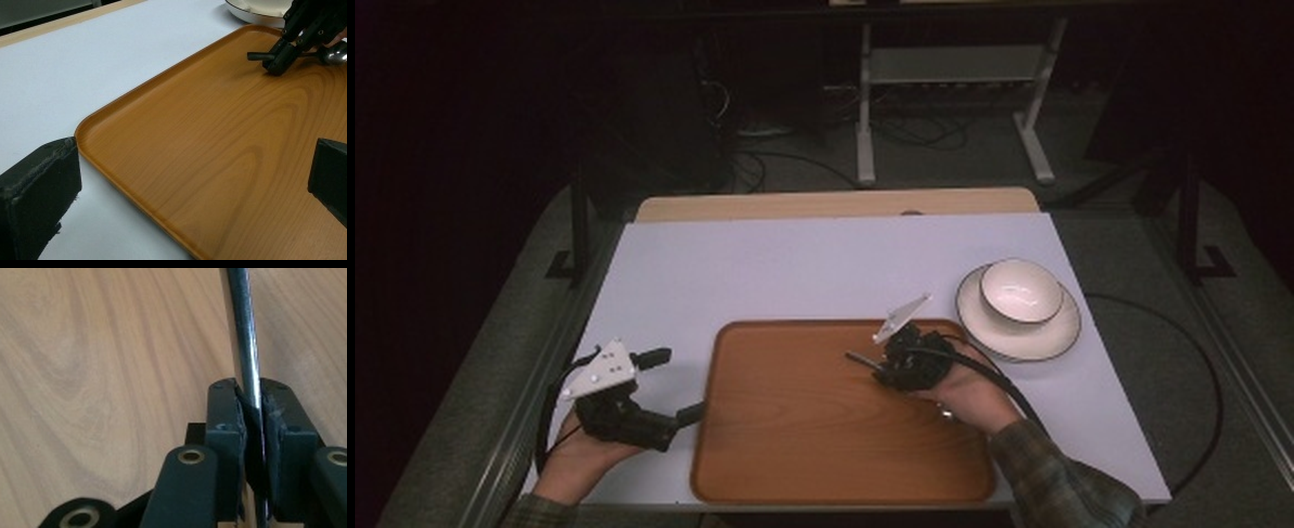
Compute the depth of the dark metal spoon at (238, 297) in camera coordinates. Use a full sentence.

The depth of the dark metal spoon at (238, 297) is 3.0 in.

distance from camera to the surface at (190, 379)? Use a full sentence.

The surface at (190, 379) lies at roughly 4.7 in from the camera.

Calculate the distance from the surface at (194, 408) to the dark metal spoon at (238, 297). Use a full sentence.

The actual distance between the surface at (194, 408) and the dark metal spoon at (238, 297) is close to 1.9 in.

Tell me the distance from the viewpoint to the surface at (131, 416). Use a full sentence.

The distance between the lens and the surface at (131, 416) is 4.7 in.

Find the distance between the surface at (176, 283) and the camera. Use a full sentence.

The surface at (176, 283) lies at roughly 5.1 in from the camera.

